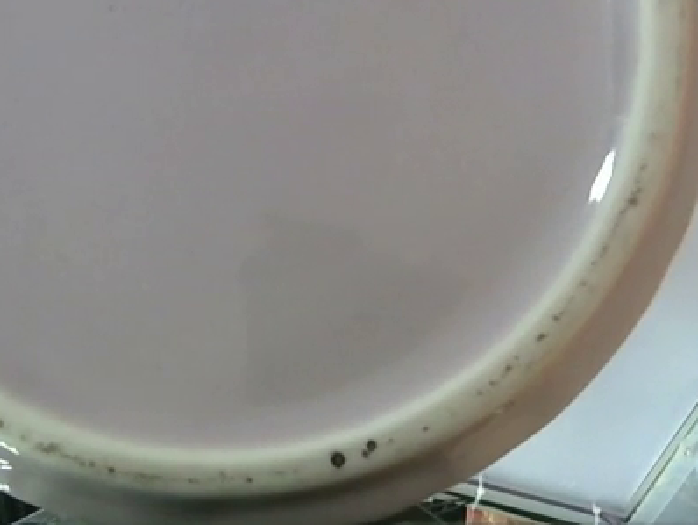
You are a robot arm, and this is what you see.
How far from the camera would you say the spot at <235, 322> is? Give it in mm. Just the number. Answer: 70
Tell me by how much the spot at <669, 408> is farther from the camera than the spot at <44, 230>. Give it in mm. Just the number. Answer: 675
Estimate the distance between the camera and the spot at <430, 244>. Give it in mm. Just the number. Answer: 74
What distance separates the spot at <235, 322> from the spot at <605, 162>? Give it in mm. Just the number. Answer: 43
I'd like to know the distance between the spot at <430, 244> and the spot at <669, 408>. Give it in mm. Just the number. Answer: 765
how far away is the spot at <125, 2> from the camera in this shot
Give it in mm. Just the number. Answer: 76
